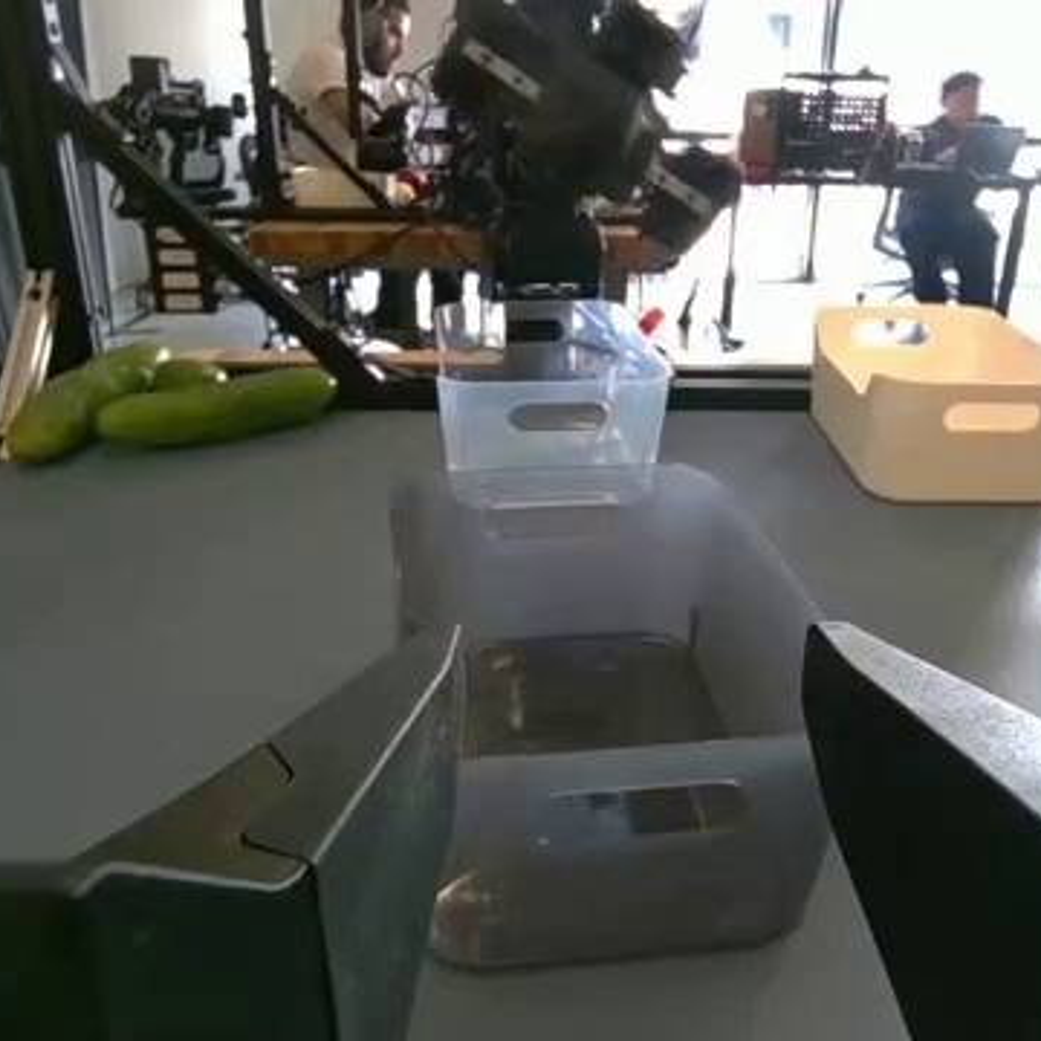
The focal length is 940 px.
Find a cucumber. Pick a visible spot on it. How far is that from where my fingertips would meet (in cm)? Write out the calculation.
Where the fingertips would meet: pixel (662, 680), depth ≈ 10.9 cm
Cucumber: pixel (229, 409), depth ≈ 67.0 cm
Ahead = object depth − fingertip depth = 67.0 − 10.9 = 56.1 cm
Right of the fingertips ≈ -25.4 cm
Down from the fingertips ≈ -9.8 cm
Straight-line distance = √(ahead² + right² + down²) = √(56.1² + (-25.4)² + (-9.8)²) = 62.4 cm
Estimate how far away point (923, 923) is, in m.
0.08
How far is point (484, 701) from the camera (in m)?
0.40
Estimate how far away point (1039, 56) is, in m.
3.27
